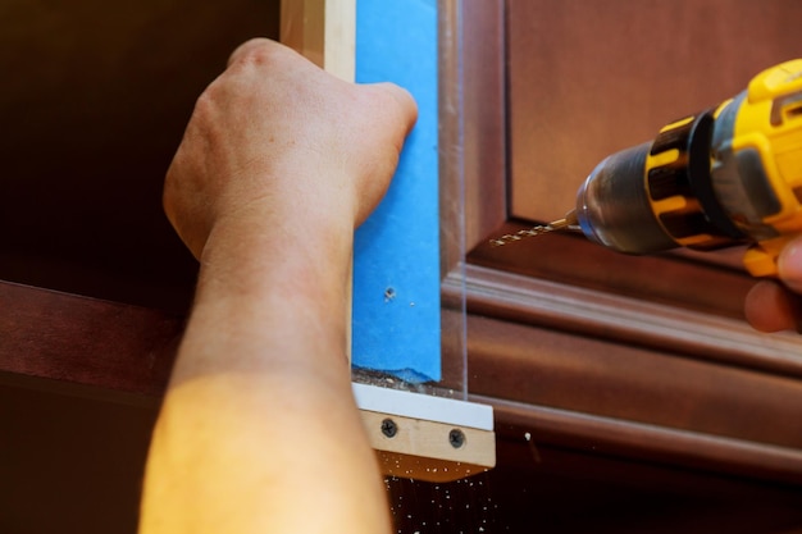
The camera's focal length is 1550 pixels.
the drill bit at column 540, row 229 span across (millimetres): 5
the metal drill chuck at column 620, row 205 width estimate (millimetres): 43
the metal drill chuck at column 620, row 205 distance from viewpoint (millimetres): 671
